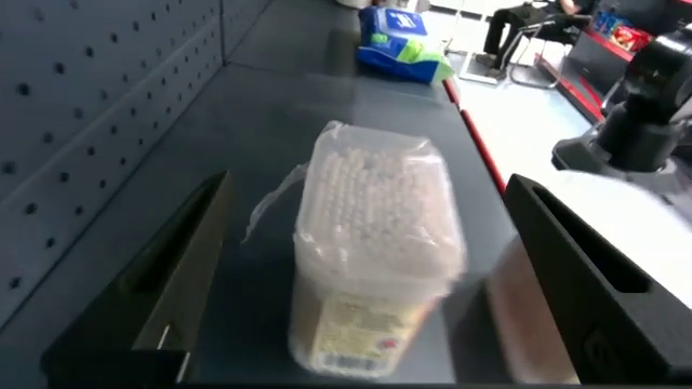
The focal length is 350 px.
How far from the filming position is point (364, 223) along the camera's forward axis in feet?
0.454

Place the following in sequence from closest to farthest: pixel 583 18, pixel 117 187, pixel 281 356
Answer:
pixel 281 356 → pixel 117 187 → pixel 583 18

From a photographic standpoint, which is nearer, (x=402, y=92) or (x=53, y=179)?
(x=53, y=179)

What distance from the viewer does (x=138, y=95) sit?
0.253 metres

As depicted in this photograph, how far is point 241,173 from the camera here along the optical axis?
26.8 centimetres

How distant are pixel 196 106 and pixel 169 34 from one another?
7.2 cm

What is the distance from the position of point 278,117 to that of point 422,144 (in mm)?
204

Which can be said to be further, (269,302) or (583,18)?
(583,18)

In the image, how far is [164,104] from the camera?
29.2cm

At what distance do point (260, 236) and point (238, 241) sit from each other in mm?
14

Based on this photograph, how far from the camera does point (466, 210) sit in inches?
11.07

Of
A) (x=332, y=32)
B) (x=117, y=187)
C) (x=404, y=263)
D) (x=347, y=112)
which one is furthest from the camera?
(x=332, y=32)

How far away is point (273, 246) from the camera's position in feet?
0.737

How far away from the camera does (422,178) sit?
0.530 feet

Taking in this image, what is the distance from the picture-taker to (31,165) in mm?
167

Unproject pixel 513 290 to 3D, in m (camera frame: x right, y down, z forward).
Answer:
(0.094, 0.050, 0.195)

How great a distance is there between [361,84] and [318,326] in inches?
14.12

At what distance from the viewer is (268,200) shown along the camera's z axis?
9.89 inches

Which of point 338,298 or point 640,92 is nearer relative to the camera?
point 338,298

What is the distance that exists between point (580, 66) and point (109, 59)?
11.497 feet

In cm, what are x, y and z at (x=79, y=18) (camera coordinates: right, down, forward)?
(-14.4, -9.8, 18.6)

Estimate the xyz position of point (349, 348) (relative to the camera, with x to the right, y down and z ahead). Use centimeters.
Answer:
(0.2, 6.5, 15.4)

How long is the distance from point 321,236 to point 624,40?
10.708 ft
